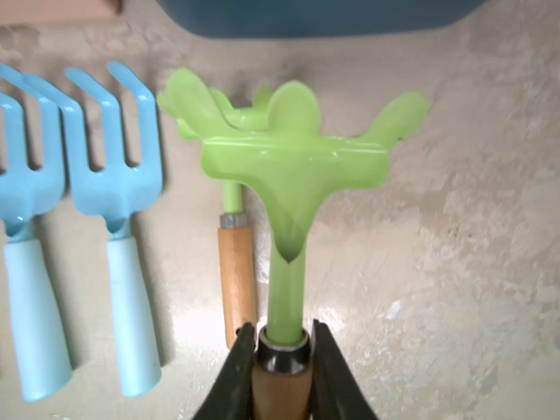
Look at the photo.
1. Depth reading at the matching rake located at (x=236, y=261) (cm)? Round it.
16 centimetres
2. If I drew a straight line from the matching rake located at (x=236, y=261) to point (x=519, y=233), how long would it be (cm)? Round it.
22 centimetres
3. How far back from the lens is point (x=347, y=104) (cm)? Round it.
18 centimetres
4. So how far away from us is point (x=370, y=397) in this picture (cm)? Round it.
19 centimetres
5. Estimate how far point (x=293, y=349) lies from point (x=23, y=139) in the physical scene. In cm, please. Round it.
23 centimetres
